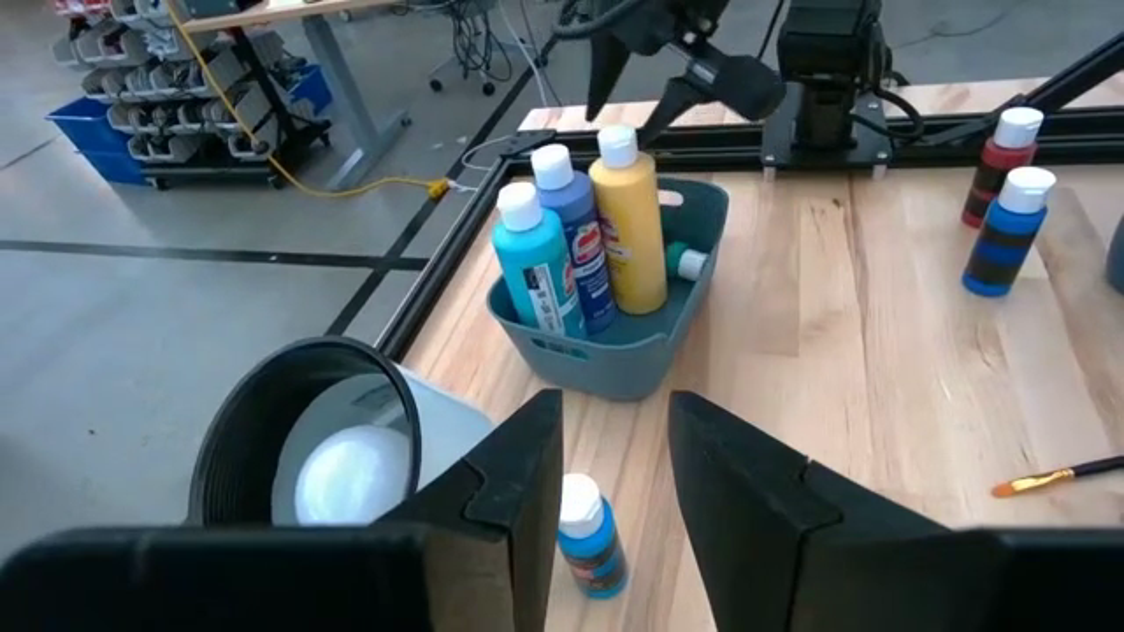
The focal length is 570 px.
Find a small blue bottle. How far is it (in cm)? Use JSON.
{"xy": [587, 527], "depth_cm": 28.8}
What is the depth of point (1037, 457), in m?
0.35
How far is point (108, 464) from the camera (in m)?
1.68
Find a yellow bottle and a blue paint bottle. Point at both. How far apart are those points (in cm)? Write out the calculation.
Yellow bottle: at (622, 172), depth ≈ 41.3 cm
Blue paint bottle: at (1015, 211), depth ≈ 39.8 cm
Offset in the image plane ≈ 27.9 cm
Depth offset = 41.3 − 39.8 = 1.5 cm
Total distance = √(offset in the image plane² + depth offset²) = √(27.9² + 1.5²) = 27.9 cm
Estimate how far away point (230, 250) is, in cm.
245.5
